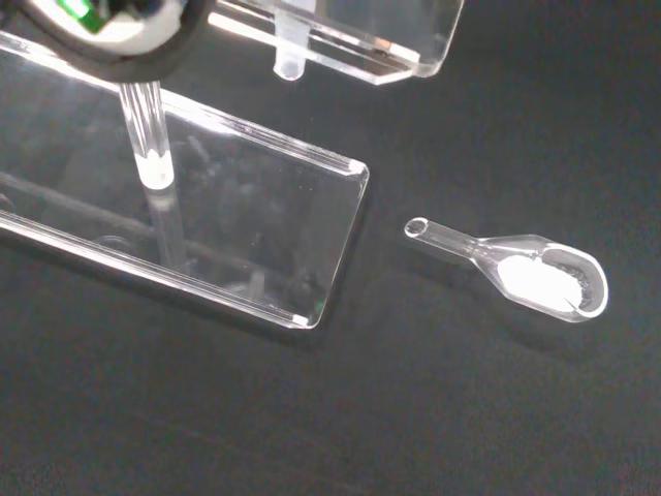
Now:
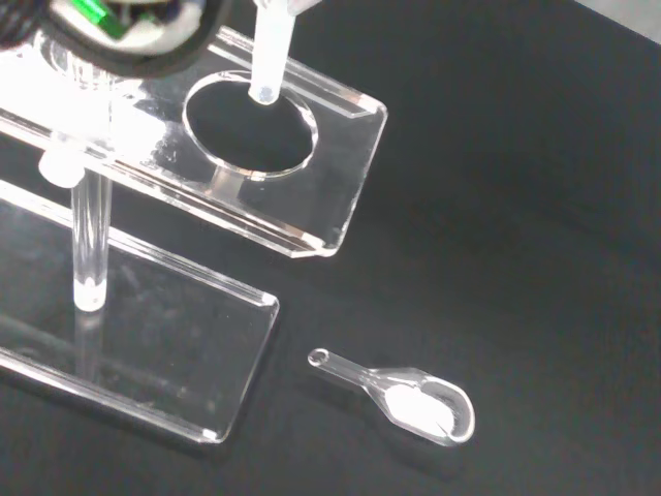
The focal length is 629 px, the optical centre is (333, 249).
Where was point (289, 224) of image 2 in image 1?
[372, 34]
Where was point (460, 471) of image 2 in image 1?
[591, 350]
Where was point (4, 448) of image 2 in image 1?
[84, 340]
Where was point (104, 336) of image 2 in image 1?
[178, 216]
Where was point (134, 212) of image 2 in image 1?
[196, 75]
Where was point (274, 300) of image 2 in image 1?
[362, 167]
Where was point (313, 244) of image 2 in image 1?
[406, 59]
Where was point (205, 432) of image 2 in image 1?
[295, 318]
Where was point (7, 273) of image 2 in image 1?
[66, 152]
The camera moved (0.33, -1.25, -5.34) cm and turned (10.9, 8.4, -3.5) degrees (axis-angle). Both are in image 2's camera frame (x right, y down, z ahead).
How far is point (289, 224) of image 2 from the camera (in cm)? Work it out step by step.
Match in image 1: (372, 34)
Lens distortion: small
Without the rotation = (372, 34) rotated by (-10.9, -8.4, 3.5) degrees = (289, 161)
Parallax in y = 161 - 224 = -63 px
Pixels from centre = 161 - 249 = -88 px
Depth = (focal length * move down - pixels from centre * move ahead) / parallax = (629 * (-1.25) - (-88) * (-5.34)) / (-63) = (-786.25 - 469.92) / (-63) = -1256.17 / (-63) = 19.9 cm
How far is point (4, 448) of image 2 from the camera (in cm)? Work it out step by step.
Match in image 1: (84, 340)
Lens distortion: small
Without the rotation = (84, 340) rotated by (-10.9, -8.4, 3.5) degrees = (-55, 459)
Parallax in x = -55 - 4 = -59 px
Pixels from centre = -55 - 333 = -388 px
Depth = (focal length * move right - pixels from centre * move ahead) / parallax = (629 * 0.33 - (-388) * (-5.34)) / (-59) = (207.57 - 2071.92) / (-59) = -1864.35 / (-59) = 31.6 cm
